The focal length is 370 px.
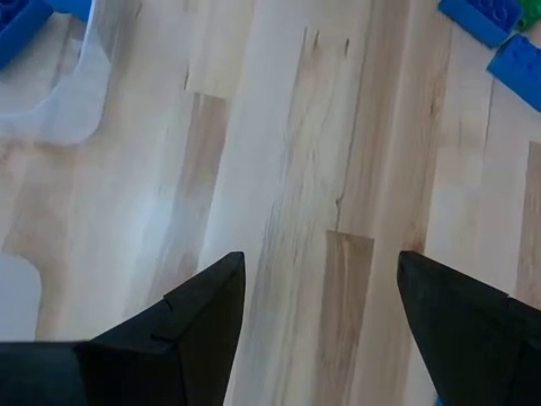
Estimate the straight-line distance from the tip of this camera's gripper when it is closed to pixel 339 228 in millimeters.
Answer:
180

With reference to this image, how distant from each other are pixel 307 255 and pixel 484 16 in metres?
0.25

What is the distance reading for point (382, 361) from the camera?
275mm

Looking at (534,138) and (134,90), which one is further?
(534,138)

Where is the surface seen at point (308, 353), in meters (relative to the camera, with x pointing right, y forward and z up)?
(0.028, 0.270, -0.112)

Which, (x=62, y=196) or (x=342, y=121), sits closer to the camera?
(x=62, y=196)

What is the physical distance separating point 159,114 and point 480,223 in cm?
27.5

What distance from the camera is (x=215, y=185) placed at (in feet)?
0.91

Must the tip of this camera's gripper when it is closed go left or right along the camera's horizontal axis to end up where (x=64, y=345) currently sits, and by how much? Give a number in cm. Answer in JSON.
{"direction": "left", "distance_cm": 3.5}

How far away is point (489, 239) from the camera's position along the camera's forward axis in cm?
29.8

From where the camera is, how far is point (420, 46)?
0.31m

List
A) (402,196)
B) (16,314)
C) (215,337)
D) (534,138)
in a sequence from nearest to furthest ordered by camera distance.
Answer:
(215,337) < (16,314) < (402,196) < (534,138)

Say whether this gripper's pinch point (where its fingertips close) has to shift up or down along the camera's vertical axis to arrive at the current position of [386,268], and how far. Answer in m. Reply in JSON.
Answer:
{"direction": "down", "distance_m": 0.032}

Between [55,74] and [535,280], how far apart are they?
16.40 inches

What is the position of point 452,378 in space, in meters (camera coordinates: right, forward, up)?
(0.040, 0.078, -0.039)

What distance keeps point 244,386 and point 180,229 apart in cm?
12.2

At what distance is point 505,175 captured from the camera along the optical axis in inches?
12.08

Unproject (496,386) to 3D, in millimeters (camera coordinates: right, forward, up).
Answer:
(40, 62, -33)

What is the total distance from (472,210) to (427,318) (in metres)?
0.25

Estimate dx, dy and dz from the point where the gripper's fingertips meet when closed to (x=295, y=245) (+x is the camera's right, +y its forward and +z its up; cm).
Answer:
(0.4, 17.0, -1.2)

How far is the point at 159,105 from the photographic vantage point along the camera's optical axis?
280 millimetres

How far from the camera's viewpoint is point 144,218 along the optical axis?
0.883ft

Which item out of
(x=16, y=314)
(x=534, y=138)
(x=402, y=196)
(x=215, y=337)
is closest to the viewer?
(x=215, y=337)

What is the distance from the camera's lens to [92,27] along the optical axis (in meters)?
0.23

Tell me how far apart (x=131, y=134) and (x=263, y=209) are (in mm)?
112

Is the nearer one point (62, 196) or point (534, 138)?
point (62, 196)

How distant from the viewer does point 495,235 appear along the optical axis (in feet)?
0.98
